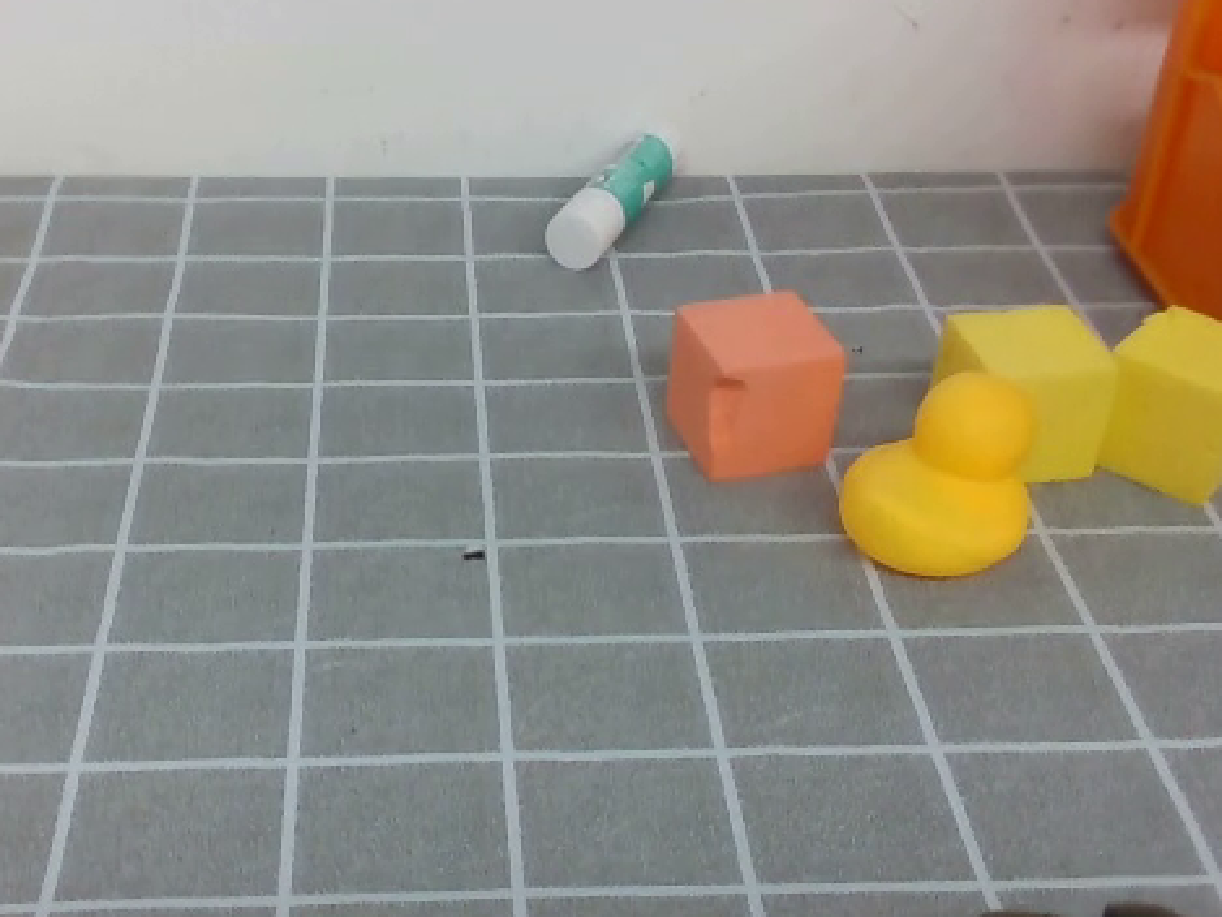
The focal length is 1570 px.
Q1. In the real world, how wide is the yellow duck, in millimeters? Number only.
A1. 41

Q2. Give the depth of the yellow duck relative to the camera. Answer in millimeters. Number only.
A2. 402

